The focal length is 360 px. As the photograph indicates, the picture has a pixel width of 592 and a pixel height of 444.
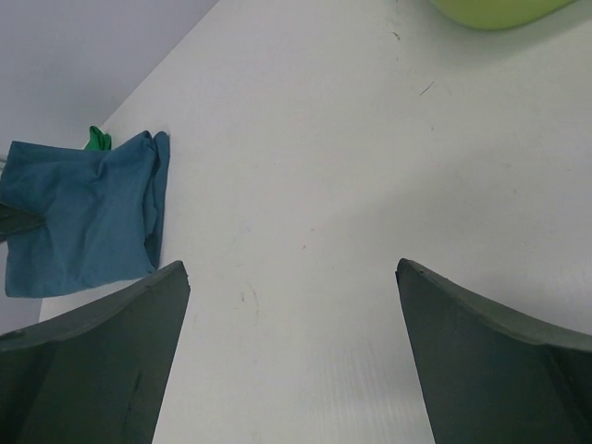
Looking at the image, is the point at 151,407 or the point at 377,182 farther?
the point at 377,182

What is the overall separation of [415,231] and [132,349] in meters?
0.216

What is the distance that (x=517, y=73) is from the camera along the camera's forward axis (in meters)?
0.246

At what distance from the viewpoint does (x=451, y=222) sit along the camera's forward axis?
0.251 m

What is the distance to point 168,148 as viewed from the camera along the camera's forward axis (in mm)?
540

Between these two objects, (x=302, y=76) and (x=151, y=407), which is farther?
(x=302, y=76)

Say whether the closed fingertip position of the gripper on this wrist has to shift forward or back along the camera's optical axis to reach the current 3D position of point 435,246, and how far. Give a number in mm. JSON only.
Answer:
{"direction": "forward", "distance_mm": 104}

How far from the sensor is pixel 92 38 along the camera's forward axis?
1.952ft

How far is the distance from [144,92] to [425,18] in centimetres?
54.0

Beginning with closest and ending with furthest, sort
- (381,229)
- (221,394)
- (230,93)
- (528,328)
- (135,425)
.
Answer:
1. (528,328)
2. (135,425)
3. (381,229)
4. (221,394)
5. (230,93)

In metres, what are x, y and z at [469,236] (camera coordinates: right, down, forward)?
(0.116, 0.009, 0.241)

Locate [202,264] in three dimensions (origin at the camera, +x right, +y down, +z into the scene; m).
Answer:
(-0.108, 0.047, 0.411)

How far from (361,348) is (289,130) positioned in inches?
9.17

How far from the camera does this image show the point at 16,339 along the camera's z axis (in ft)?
0.237

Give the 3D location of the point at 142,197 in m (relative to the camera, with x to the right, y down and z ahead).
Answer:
(-0.214, -0.036, 0.500)

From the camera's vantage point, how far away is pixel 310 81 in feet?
1.277

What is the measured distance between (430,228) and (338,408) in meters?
0.149

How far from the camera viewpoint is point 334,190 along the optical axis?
1.067 ft

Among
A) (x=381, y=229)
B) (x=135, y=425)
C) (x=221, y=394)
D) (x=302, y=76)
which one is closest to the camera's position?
(x=135, y=425)

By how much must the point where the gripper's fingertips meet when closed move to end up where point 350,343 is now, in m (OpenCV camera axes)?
(0.042, 0.074, 0.124)

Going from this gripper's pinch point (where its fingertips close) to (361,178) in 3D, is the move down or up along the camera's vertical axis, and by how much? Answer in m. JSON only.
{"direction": "up", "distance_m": 0.056}

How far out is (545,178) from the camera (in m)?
0.220

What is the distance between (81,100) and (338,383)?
2.407ft

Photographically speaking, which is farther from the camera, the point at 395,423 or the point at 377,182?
the point at 377,182

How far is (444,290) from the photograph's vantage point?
10.7 centimetres

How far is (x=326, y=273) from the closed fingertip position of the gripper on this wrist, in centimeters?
15.9

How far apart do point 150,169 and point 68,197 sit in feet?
0.418
